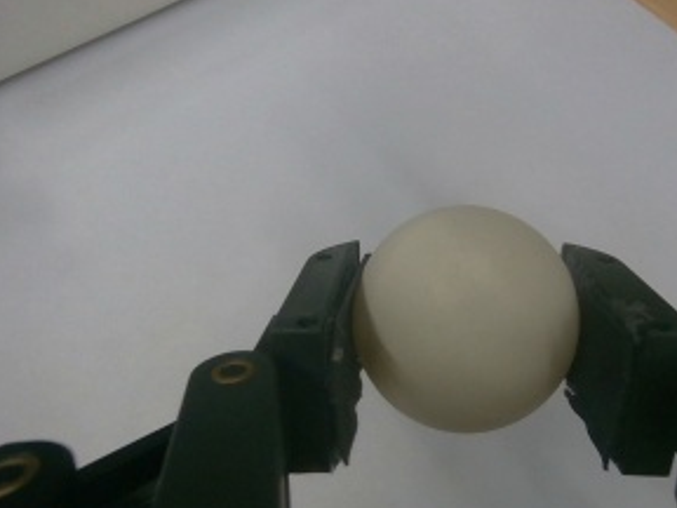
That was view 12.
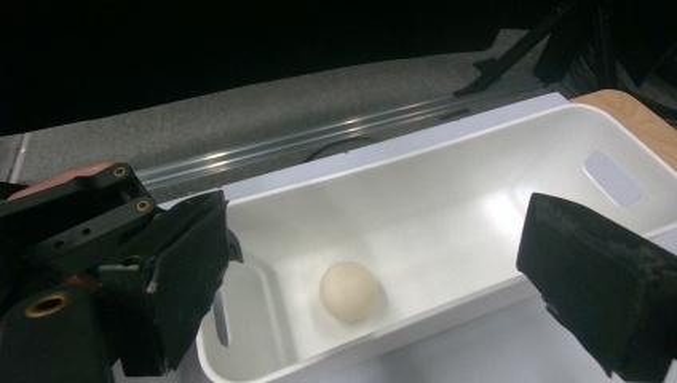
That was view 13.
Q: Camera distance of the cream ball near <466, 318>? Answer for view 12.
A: 7.5 cm
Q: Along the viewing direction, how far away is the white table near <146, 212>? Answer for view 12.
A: 24.9 cm
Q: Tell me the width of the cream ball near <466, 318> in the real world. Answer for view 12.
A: 3.7 cm
